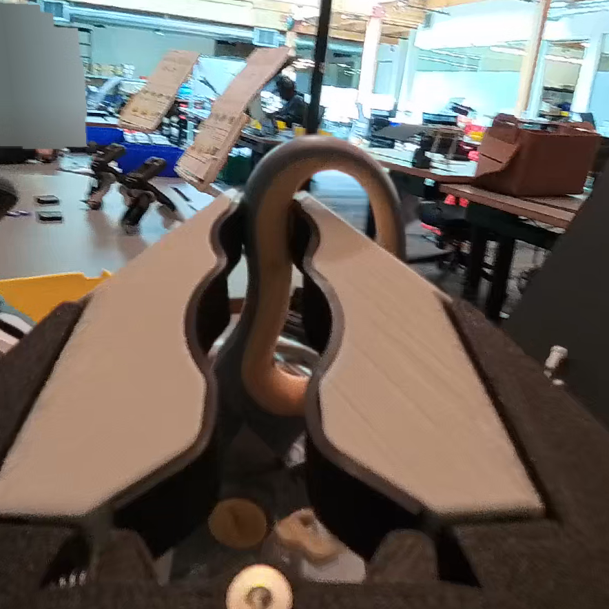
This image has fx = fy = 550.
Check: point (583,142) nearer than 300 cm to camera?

Yes.

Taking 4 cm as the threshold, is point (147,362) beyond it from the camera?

Yes.

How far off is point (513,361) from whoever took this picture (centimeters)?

~8.8 cm.

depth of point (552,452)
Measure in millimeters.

~75 mm.

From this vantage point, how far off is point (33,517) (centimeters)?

~6.4 cm.

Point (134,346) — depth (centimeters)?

~8.6 cm.

